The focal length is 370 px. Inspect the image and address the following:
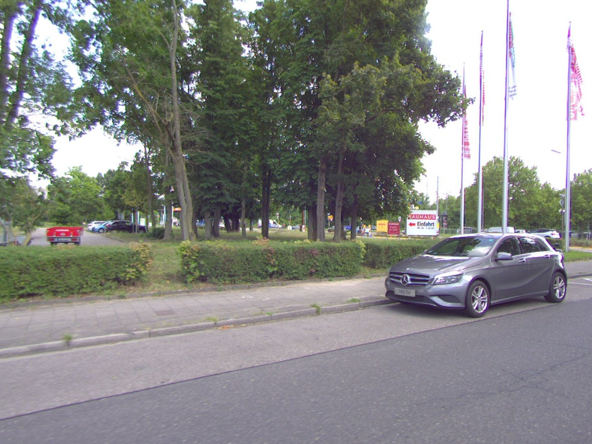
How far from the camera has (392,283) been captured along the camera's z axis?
7.10m

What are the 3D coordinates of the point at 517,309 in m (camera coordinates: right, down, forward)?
(4.07, 1.53, 7.00)

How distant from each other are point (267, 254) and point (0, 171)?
6922 millimetres

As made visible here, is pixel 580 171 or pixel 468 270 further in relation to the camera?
pixel 580 171

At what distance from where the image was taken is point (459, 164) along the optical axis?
25.6m

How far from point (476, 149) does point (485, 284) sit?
55.4ft

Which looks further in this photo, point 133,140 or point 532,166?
point 532,166

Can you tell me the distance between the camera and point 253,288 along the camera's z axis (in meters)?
8.48

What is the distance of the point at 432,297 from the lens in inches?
254

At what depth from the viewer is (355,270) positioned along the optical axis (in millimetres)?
10583

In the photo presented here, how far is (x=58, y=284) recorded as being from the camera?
22.1 feet

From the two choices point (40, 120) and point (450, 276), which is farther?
point (40, 120)

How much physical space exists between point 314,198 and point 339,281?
50.1 ft

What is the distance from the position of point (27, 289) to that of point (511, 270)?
8870mm

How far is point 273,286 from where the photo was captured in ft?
28.3

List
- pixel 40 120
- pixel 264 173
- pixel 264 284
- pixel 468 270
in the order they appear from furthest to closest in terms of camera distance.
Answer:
pixel 264 173
pixel 40 120
pixel 264 284
pixel 468 270

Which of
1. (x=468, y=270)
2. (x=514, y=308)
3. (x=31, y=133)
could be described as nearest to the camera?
(x=468, y=270)

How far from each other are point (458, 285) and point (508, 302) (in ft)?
6.24

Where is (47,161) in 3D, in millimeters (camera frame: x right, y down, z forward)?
(-6715, -1576, 9942)

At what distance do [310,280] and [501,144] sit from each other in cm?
1278

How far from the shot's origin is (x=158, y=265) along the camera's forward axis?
10.3m

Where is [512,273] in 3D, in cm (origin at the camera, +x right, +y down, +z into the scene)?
(409, 94, 720)

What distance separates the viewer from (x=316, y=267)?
9882mm
